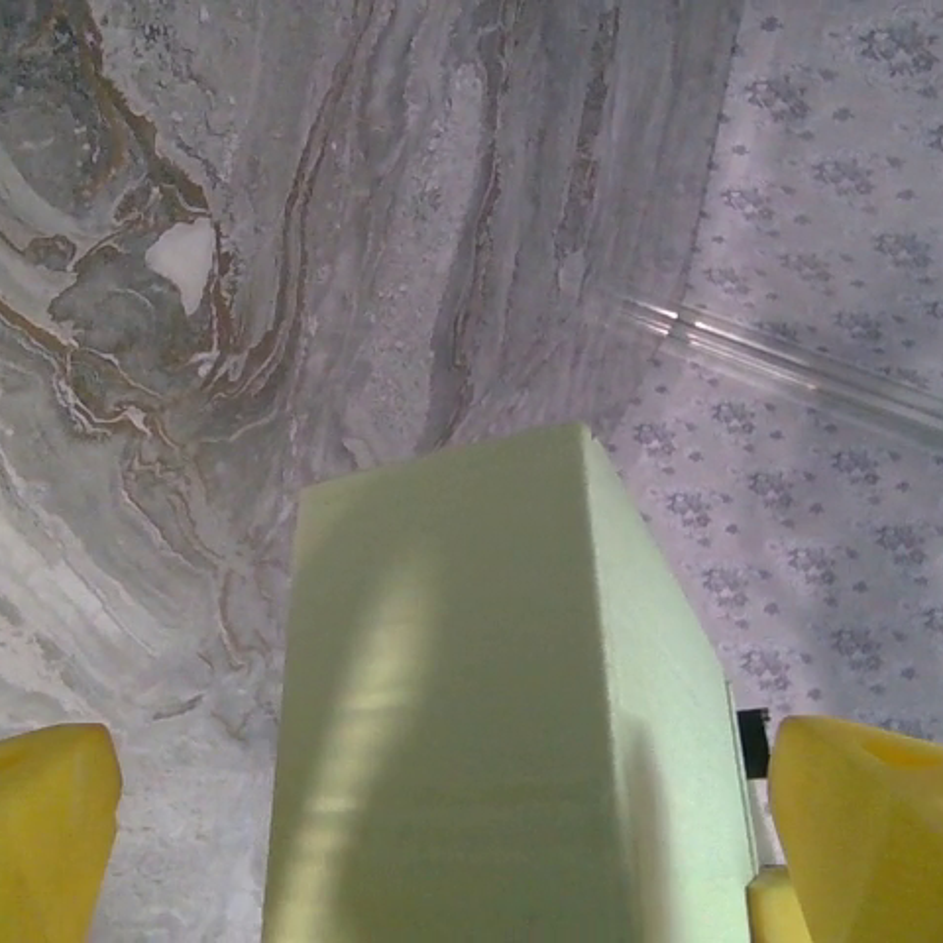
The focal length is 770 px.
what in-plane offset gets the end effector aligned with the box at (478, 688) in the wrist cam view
Right: 0.4 centimetres; up: 1.9 centimetres.

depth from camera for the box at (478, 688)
7.7 centimetres.

